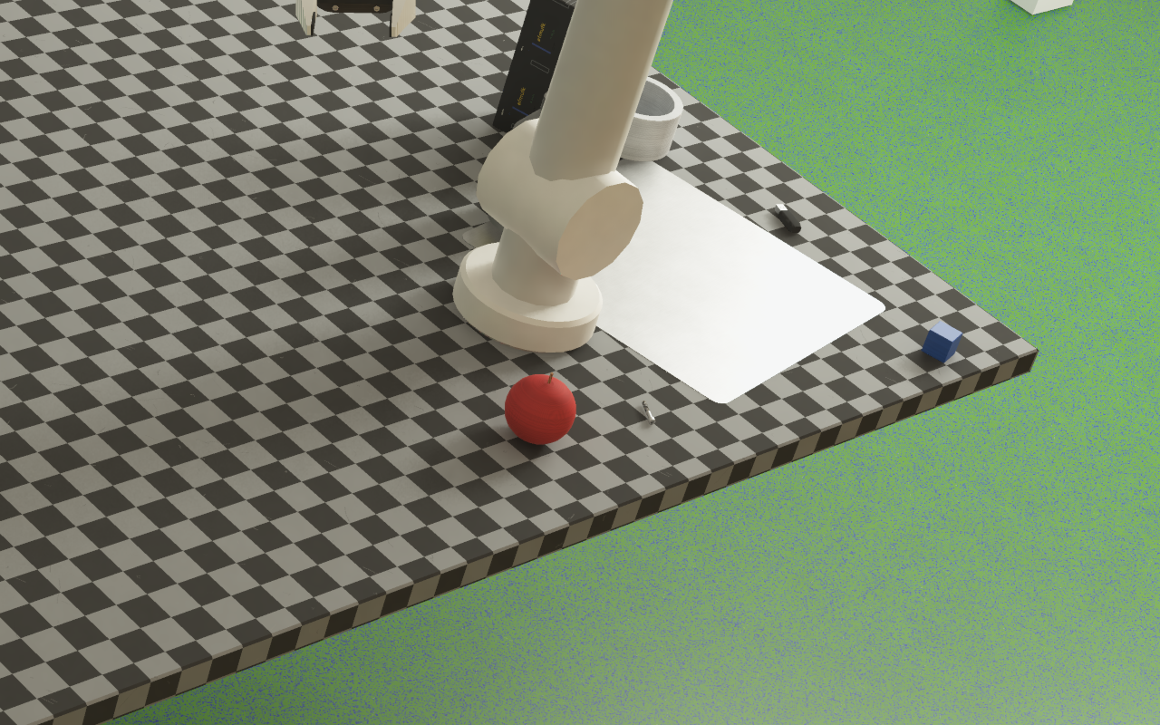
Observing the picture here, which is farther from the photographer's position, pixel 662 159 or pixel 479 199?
pixel 662 159

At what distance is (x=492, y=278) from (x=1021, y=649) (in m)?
1.212

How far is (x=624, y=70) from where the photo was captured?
9.357ft

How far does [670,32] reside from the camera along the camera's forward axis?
16.572ft

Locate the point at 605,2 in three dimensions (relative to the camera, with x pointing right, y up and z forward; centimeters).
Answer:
(2.2, 30.5, 282.1)

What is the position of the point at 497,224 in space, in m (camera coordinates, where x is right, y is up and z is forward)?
(-0.077, 0.130, 3.137)

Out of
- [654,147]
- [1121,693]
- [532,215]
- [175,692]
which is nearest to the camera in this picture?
[175,692]

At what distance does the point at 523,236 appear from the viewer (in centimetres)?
294.3

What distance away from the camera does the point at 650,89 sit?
3369 millimetres

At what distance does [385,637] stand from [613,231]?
0.844m

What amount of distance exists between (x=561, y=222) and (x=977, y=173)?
214.4 cm

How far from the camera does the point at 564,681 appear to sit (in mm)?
3663

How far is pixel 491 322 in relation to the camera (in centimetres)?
296.4

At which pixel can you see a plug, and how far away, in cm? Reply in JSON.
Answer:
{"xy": [787, 218], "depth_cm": 329.1}

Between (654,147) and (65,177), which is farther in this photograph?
(654,147)

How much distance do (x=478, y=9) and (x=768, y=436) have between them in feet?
2.424

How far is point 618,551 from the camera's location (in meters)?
3.896

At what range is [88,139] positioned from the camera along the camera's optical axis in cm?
306.9
